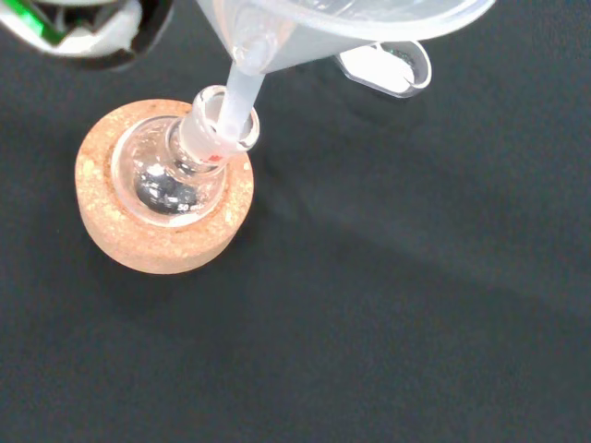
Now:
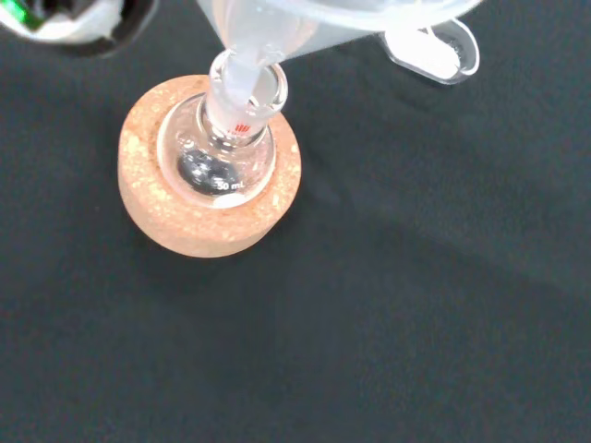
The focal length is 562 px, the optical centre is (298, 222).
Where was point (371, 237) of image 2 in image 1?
[329, 248]
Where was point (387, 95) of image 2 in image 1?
[343, 110]
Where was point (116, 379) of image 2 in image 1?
[77, 394]
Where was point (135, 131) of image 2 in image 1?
[90, 155]
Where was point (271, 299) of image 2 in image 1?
[230, 312]
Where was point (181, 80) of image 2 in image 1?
[136, 105]
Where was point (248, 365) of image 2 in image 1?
[208, 376]
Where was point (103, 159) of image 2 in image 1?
[64, 182]
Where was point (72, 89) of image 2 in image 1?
[33, 117]
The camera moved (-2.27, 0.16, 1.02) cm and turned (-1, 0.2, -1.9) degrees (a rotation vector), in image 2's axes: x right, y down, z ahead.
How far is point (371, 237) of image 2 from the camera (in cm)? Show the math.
Match in image 1: (329, 248)
Lens distortion: small
With the camera's turn undone = (329, 248) rotated by (1, -0.2, 1.9) degrees = (326, 239)
Disparity in x = 326 - 371 = -45 px
Pixels from centre = 326 - 298 = 28 px
Depth = (focal length × move right - pixels from centre × move ahead) / disparity = (562 × (-2.27) - 28 × 1.02) / (-45) = (-1275.74 - 28.56) / (-45) = -1304.3 / (-45) = 29.0 cm
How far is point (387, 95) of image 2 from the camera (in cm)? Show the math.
Match in image 1: (343, 110)
Lens distortion: small
With the camera's turn undone = (343, 110) rotated by (1, -0.2, 1.9) degrees = (345, 101)
Disparity in x = 345 - 387 = -42 px
Pixels from centre = 345 - 298 = 47 px
Depth = (focal length × move right - pixels from centre × move ahead) / disparity = (562 × (-2.27) - 47 × 1.02) / (-42) = (-1275.74 - 47.94) / (-42) = -1323.68 / (-42) = 31.5 cm
